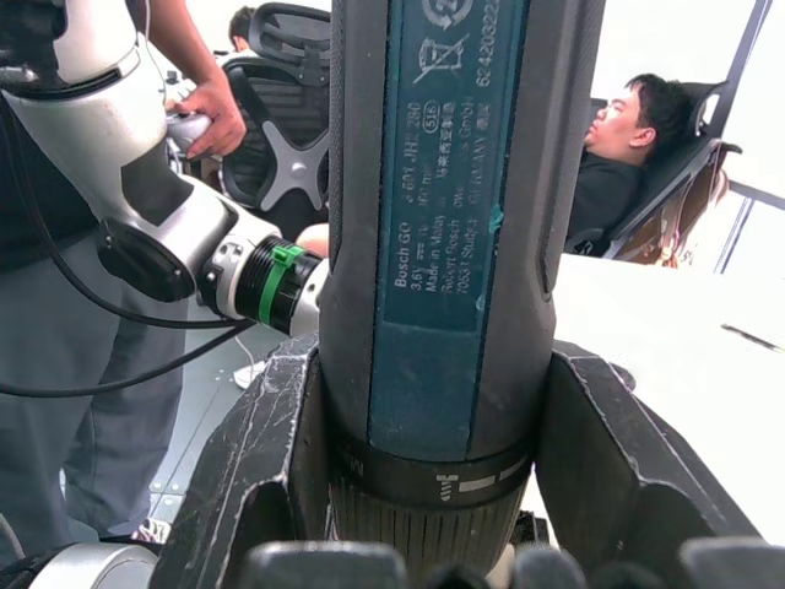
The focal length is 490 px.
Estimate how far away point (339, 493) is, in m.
0.085
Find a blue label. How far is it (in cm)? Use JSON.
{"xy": [454, 58], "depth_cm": 5.7}
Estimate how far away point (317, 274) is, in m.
0.288
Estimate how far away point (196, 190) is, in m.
0.306
